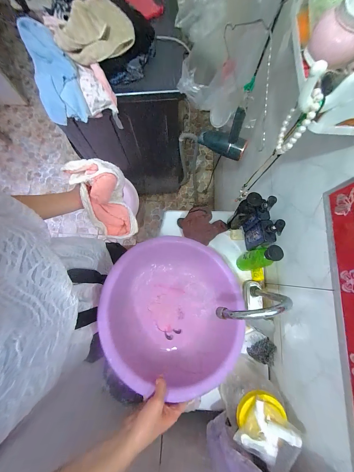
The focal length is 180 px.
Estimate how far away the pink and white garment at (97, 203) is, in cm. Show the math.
Edges: (84, 159), (129, 238)
Physical size ≈ 21.9 cm
Size in the image = √((129 - 84)² + (238 - 159)²) = 91 px
Distance = focal length · physical size / size in the image = 180 · 21.9 / 91 = 43.3 cm
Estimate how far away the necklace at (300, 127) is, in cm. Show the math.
Edges: (320, 89), (275, 151)
Physical size ≈ 11.8 cm
Size in the image = √((320 - 275)² + (151 - 89)²) = 77 px
Distance = focal length · physical size / size in the image = 180 · 11.8 / 77 = 27.6 cm
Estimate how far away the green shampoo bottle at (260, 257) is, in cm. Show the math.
Edges: (236, 264), (283, 252)
Physical size ≈ 14.0 cm
Size in the image = √((283 - 236)² + (264 - 252)²) = 49 px
Distance = focal length · physical size / size in the image = 180 · 14.0 / 49 = 51.4 cm
